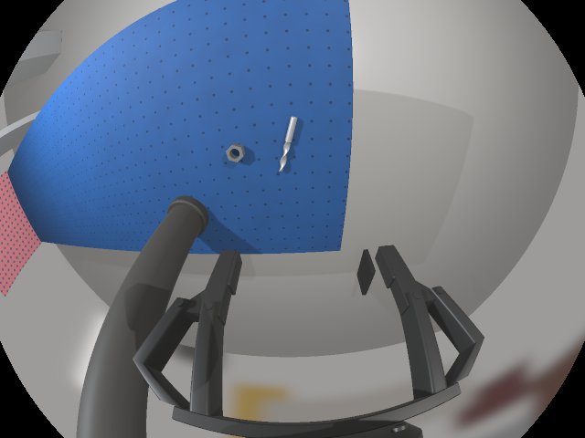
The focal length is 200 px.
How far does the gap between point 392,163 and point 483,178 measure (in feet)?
3.319

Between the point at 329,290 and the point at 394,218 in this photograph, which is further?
the point at 329,290

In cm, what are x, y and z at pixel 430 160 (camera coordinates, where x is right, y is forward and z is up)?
(93.3, 106.0, 39.7)

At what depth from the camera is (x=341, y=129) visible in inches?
10.74

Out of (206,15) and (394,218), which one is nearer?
(206,15)

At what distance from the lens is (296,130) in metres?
0.276

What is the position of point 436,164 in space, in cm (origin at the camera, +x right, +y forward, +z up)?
(99.6, 107.5, 37.6)

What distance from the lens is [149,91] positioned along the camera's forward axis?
21.8 cm

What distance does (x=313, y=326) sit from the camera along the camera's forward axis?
96.83 inches

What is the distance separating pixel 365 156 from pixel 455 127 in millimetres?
727

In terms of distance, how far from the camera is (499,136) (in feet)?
2.801

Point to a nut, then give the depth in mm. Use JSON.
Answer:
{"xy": [232, 155], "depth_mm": 293}

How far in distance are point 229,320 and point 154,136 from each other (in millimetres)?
2732

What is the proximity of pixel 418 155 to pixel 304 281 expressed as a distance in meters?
1.426

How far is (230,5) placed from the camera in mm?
150

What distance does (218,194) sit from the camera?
0.342 meters

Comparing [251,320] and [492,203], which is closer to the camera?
[492,203]

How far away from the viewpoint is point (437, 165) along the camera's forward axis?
107.8cm
